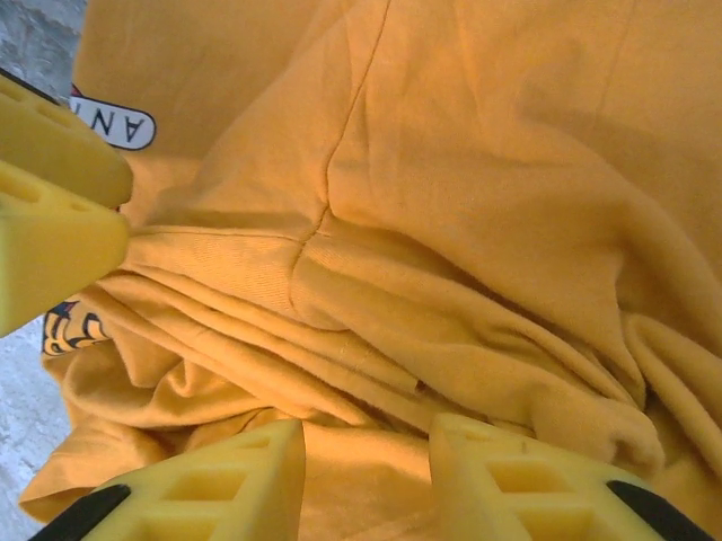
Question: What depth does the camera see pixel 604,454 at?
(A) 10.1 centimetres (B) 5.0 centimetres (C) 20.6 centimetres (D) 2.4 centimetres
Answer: A

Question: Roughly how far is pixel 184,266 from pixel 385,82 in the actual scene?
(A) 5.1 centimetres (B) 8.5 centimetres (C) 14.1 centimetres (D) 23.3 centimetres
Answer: B

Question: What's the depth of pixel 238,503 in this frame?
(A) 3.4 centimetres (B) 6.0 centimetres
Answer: B

